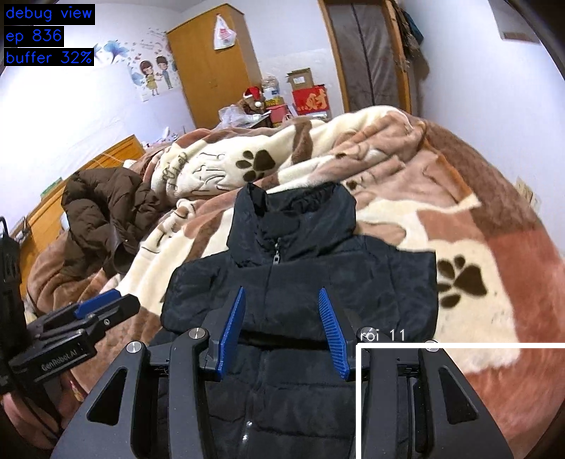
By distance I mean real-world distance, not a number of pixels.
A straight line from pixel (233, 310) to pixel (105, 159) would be 1.641 meters long.
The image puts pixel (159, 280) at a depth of 0.510 meters.
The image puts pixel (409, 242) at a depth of 0.392 meters.
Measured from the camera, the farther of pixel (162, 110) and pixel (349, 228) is pixel (162, 110).
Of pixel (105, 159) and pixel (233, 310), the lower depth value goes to pixel (233, 310).
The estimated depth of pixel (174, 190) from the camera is 0.753 meters.
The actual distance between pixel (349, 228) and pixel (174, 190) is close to 0.669 meters.
